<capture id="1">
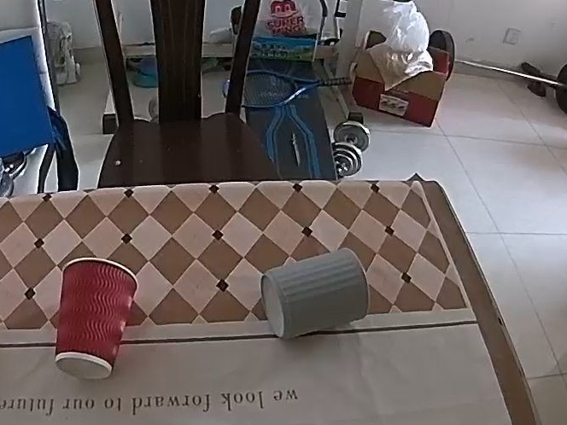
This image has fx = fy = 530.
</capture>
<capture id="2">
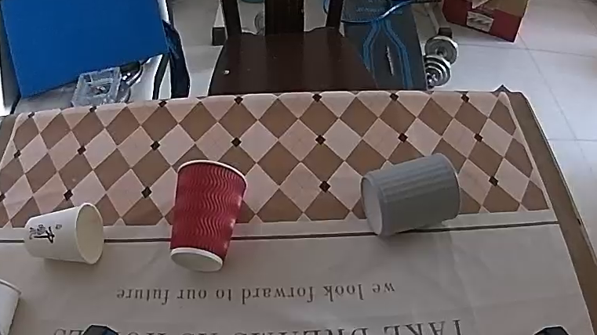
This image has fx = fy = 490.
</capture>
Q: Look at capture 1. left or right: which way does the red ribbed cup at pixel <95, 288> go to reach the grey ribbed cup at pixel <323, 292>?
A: Right
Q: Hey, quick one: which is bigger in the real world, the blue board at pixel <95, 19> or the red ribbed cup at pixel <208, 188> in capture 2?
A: The blue board
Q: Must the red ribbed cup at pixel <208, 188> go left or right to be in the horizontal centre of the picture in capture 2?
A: Right
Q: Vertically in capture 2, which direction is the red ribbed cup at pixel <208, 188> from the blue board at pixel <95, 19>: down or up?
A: Down
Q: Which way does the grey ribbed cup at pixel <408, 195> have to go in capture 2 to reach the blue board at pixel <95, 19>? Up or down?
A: Up
